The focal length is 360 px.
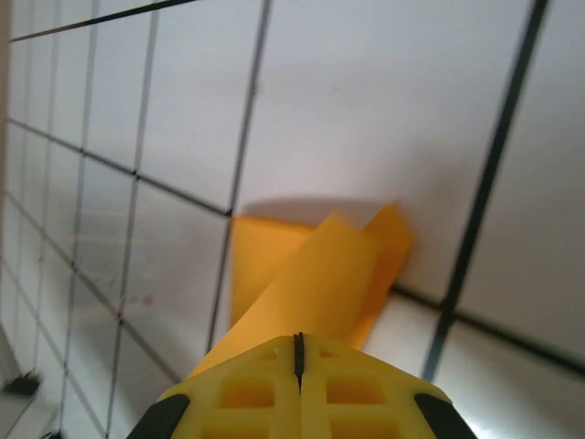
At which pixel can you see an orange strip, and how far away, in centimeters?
[311,274], 11.3 centimeters

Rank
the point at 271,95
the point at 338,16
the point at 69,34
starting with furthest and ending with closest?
the point at 69,34 > the point at 271,95 > the point at 338,16

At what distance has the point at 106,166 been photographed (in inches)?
10.28

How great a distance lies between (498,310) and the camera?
9.1 centimetres

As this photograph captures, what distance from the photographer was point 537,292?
86 millimetres

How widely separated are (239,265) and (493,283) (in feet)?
0.310

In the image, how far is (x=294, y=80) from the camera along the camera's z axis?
13.7 centimetres

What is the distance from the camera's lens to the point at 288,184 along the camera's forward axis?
140mm

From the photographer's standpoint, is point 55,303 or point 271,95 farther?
point 55,303

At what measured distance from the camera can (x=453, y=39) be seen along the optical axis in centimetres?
9.8

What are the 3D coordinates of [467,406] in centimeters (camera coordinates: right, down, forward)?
(4.7, 5.0, 9.7)

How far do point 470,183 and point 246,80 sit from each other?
10.4cm

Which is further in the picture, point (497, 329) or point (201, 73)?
point (201, 73)

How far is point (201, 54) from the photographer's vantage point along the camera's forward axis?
0.584 ft

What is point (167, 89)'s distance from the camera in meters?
0.200

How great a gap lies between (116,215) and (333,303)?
7.71 inches

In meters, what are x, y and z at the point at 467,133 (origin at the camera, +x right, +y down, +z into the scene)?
(0.047, -0.024, 0.096)

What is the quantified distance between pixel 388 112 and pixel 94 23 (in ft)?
0.900
